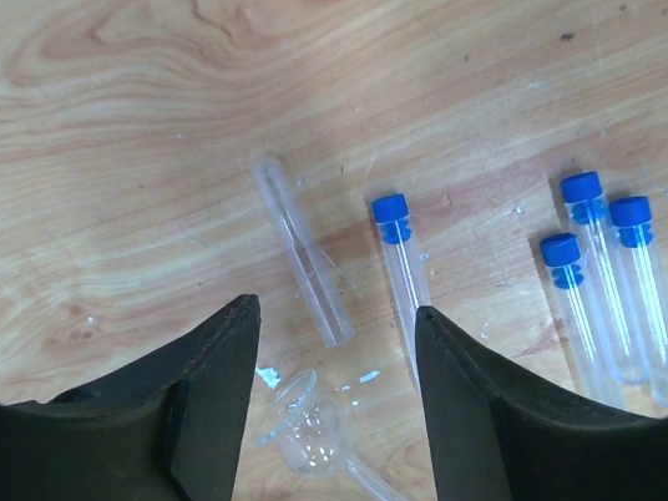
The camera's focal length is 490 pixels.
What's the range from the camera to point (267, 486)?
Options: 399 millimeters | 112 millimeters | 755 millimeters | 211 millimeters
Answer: 211 millimeters
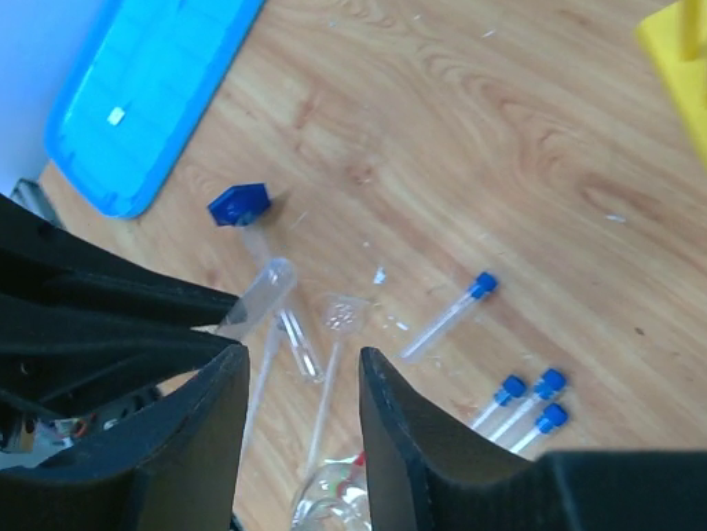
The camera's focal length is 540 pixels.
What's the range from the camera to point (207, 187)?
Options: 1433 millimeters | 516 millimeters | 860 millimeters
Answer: 516 millimeters
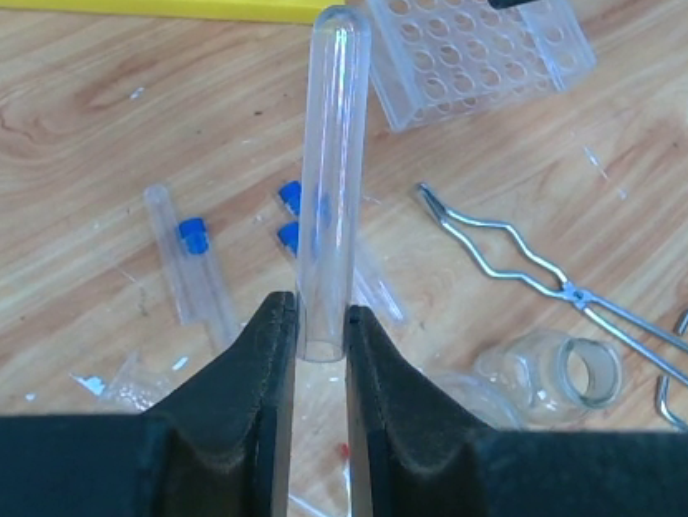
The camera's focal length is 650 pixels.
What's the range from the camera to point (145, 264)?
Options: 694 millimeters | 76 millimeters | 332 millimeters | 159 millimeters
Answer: 332 millimeters
